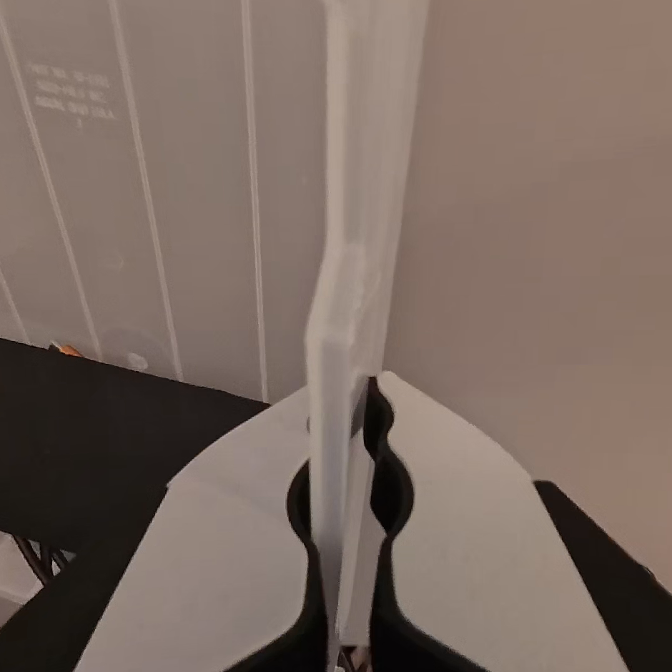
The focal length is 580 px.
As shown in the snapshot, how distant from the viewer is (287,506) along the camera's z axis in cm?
9.0

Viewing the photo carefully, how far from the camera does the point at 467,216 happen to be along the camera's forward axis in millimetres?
229

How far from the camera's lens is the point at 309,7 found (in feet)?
0.469

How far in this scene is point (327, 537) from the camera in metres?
0.095

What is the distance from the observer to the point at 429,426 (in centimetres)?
10.9

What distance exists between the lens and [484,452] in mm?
101

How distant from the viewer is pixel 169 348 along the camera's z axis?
0.193 meters

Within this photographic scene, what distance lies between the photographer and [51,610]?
0.233 feet

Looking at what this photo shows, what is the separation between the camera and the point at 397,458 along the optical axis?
0.100m
